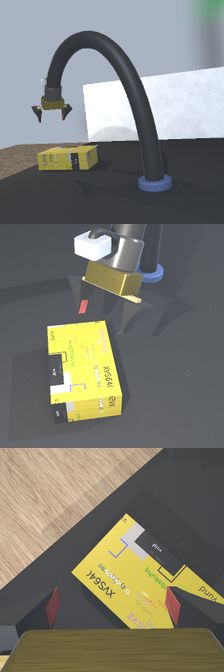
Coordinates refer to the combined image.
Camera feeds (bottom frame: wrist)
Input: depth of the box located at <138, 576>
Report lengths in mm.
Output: 256 millimetres
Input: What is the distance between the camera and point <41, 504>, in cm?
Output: 107.2 centimetres
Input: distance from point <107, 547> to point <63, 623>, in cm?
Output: 17.2 centimetres
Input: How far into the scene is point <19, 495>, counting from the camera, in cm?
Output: 107.9 centimetres
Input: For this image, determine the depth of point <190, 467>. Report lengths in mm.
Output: 340 millimetres
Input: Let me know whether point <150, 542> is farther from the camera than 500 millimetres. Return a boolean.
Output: False
